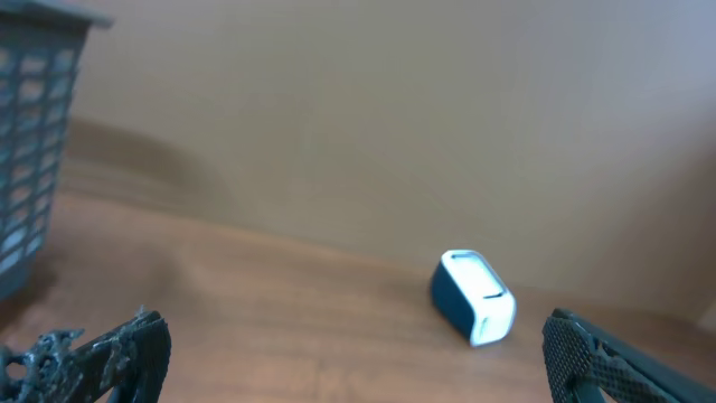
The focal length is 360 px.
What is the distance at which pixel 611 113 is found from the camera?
64.5 centimetres

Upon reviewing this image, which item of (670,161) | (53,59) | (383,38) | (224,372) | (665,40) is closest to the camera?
(53,59)

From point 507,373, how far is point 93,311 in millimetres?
493

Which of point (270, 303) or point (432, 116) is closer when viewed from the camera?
point (270, 303)

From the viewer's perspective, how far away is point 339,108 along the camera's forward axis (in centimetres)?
58.6

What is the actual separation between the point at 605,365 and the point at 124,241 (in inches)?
22.58

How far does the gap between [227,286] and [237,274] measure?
33mm

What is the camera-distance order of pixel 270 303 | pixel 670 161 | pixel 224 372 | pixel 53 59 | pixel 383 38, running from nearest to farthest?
pixel 53 59 → pixel 224 372 → pixel 270 303 → pixel 383 38 → pixel 670 161

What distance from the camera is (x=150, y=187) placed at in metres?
0.59

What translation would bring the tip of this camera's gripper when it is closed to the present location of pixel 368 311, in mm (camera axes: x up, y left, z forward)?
(-121, -15, 420)

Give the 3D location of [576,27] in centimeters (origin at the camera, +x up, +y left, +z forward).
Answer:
(28.4, -35.4, 58.3)

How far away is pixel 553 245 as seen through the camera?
73.5 cm

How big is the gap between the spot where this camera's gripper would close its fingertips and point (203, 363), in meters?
0.32

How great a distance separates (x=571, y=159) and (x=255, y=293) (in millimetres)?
598

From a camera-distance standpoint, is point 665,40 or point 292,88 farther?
point 665,40

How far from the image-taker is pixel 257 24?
528 millimetres

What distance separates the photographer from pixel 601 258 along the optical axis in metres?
0.76

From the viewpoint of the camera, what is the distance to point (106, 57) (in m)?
0.52

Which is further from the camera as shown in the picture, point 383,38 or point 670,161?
point 670,161

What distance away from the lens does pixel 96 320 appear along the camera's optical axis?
0.36 meters

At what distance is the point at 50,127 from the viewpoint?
31.6cm

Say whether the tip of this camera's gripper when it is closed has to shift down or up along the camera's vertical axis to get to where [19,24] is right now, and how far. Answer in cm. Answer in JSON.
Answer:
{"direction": "up", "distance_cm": 14.9}

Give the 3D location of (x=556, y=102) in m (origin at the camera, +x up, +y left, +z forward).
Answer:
(0.174, -0.344, 0.626)

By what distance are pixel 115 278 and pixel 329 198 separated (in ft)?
1.09

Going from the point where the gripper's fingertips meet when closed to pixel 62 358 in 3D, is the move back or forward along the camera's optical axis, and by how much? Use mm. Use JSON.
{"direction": "back", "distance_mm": 29}

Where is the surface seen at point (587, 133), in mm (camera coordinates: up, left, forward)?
(125, -417, 654)

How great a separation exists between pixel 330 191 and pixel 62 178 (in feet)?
1.40
